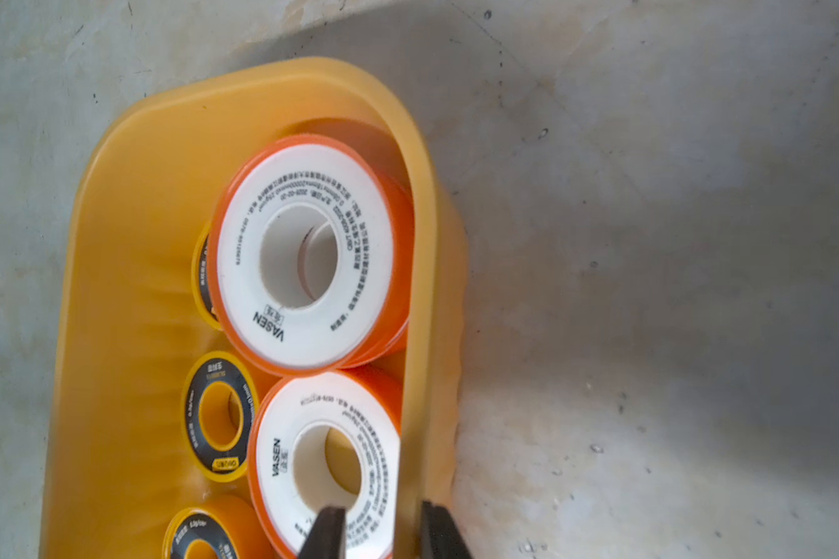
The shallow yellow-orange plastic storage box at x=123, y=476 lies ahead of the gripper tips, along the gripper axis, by 7 centimetres.
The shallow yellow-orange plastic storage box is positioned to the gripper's left.
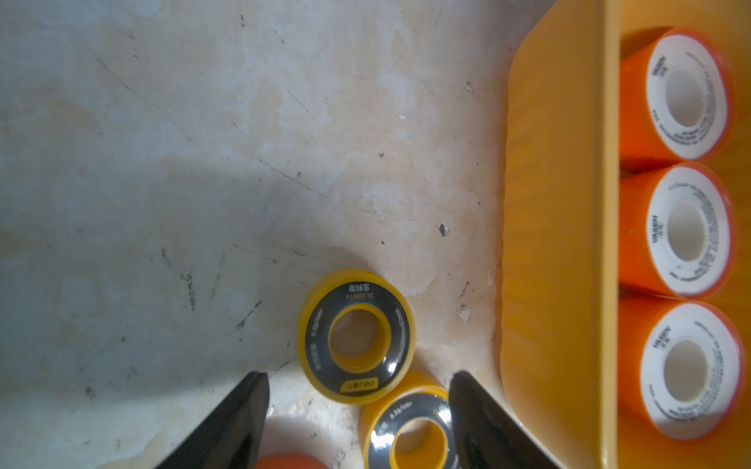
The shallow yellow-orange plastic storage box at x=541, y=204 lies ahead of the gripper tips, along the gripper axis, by 5 centimetres.
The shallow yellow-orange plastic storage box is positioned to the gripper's right.
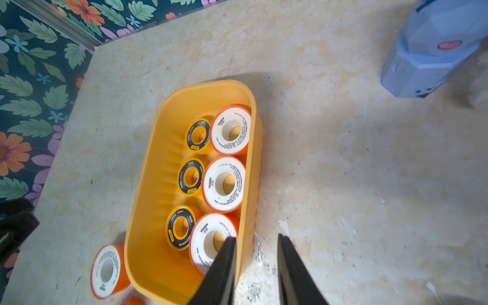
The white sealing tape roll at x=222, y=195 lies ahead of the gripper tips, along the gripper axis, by 12 centimetres.
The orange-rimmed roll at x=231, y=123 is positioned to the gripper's left.
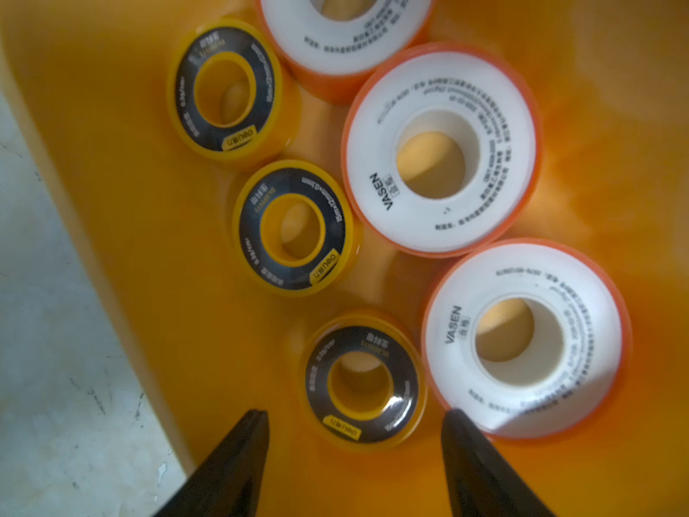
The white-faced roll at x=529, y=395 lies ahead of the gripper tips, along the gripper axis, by 1 centimetre.
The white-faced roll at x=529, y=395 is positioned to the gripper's right.
